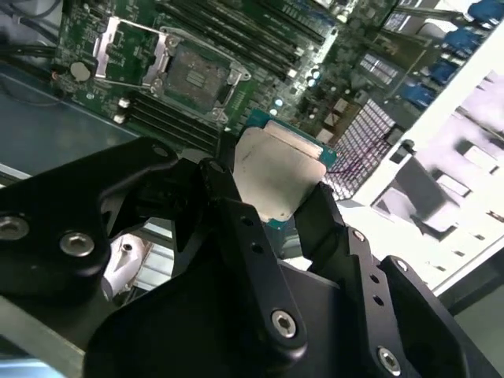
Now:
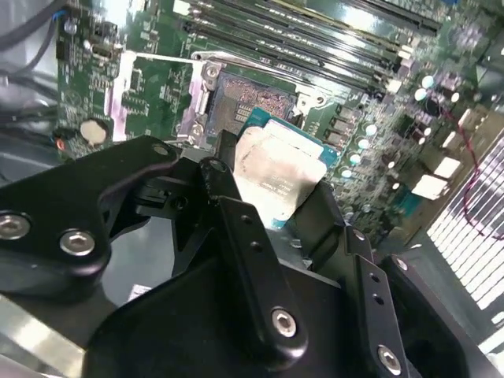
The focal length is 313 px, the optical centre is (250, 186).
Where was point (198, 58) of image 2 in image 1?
[164, 31]
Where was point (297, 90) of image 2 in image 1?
[230, 66]
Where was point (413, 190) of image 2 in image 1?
hidden
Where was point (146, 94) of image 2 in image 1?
[124, 50]
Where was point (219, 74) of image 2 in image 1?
[177, 45]
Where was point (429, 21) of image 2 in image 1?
[317, 35]
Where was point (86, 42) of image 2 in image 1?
[85, 4]
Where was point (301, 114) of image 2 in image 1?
[232, 84]
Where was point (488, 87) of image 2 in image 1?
[355, 86]
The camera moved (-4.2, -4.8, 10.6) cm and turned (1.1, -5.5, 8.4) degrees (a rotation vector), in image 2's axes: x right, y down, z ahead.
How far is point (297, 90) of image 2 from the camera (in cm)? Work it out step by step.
In image 1: (230, 66)
Lens distortion: small
With the camera's turn undone = (230, 66) rotated by (-1.1, 5.5, -8.4) degrees = (243, 75)
Disparity in x = 243 - 297 = -54 px
Pixels from centre = 243 - 250 = -7 px
Depth = (focal length × move right - pixels from centre × move ahead) / disparity = (313 × (-4.2) - (-7) × 10.6) / (-54) = (-1314.6 - (-74.2)) / (-54) = -1240.4 / (-54) = 23.0 cm
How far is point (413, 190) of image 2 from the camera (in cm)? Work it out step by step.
In image 1: hidden, so can't triangulate
Estimated depth ≈ 24.2 cm
